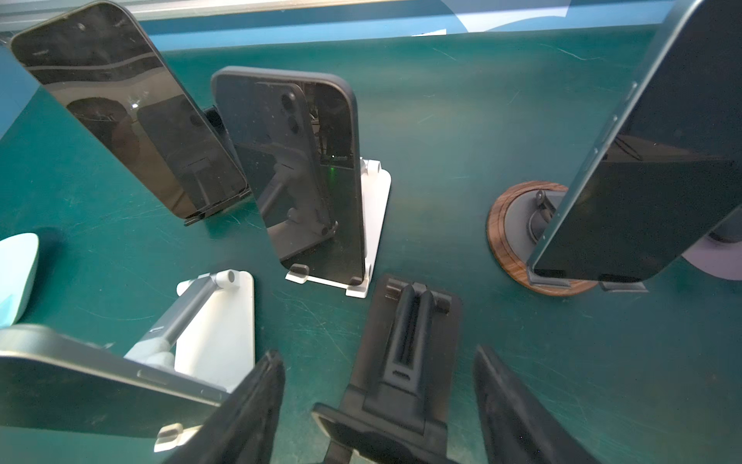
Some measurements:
If someone wants the gripper to touch the dark phone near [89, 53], which way, left or right, should they move it in the camera's view?
=> left
Suppose someone nudged the dark phone closer to the gripper. In the camera's view, would it shift right or left?
=> right
